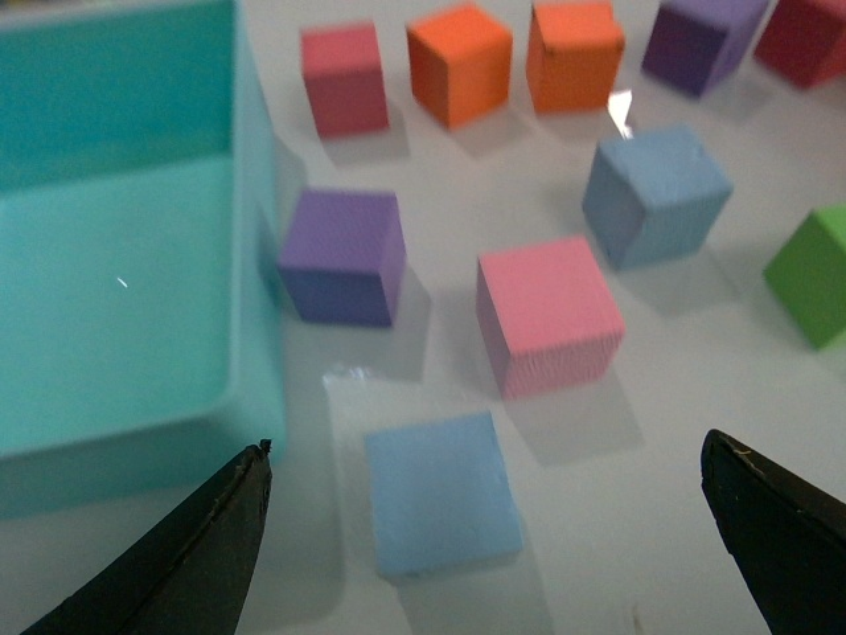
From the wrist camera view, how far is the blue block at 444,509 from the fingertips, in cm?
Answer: 13 cm
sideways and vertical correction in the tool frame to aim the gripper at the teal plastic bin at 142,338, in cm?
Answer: left by 19 cm, then down by 11 cm
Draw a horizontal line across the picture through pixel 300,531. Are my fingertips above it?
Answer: yes
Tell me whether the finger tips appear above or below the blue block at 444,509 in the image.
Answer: above
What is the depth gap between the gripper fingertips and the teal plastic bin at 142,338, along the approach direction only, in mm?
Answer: 216 mm
